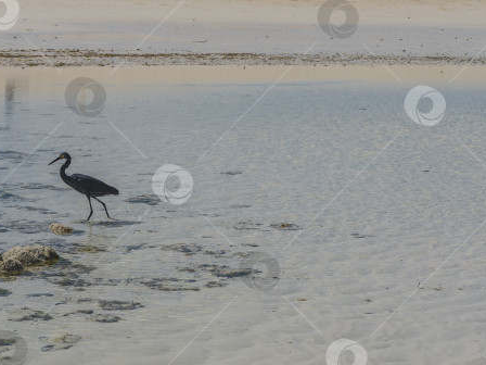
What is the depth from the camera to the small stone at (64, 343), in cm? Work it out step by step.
Opposite edges: (43, 344), (80, 340)
Real size parallel to the image plane ~ 25.3 cm
Size in pixels = sqrt((80 - 43)**2 + (344 - 340)**2) = 37 px
Focal length ~ 900 px
Distance from the camera = focal length * real size / size in pixels = 900 * 25.3 / 37 = 615.4 cm
